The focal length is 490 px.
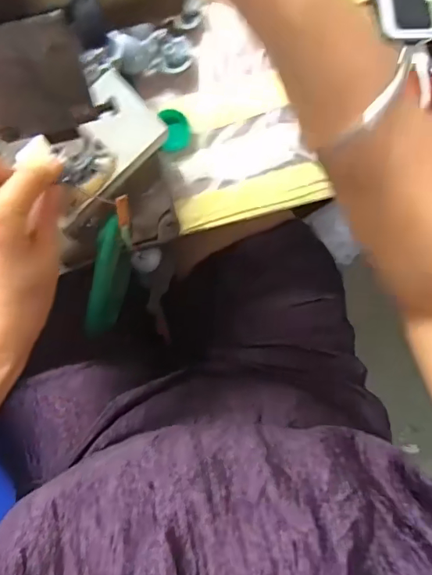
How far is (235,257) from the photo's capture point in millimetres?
508

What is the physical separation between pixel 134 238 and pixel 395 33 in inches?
11.45

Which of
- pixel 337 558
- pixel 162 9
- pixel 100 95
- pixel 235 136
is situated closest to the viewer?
pixel 337 558

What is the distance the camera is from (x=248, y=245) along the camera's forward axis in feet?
1.652

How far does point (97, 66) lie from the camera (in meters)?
0.356

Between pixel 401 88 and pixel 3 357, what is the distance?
250 mm

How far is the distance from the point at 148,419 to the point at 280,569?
24.9 centimetres

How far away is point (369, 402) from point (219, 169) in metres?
0.293

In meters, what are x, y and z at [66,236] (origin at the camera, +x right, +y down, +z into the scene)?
(-0.109, -0.038, 0.358)

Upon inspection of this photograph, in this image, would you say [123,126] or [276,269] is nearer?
[123,126]

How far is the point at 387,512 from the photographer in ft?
0.723

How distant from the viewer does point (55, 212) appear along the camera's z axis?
0.316 meters

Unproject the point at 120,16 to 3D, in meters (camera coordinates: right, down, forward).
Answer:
(-0.042, -0.119, 0.208)

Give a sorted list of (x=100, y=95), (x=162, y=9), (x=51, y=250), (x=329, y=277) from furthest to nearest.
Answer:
(x=329, y=277), (x=100, y=95), (x=51, y=250), (x=162, y=9)

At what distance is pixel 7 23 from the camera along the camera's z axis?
16.6 centimetres

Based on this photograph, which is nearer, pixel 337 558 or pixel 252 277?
pixel 337 558

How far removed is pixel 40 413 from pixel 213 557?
0.316 m

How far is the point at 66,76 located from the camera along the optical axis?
20.7cm

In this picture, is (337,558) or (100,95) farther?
(100,95)

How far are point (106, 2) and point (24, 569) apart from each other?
0.838 feet

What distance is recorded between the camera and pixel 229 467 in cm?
24.9

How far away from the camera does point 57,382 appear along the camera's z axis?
486 millimetres

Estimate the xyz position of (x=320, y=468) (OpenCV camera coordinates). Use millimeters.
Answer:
(50, 85, 235)
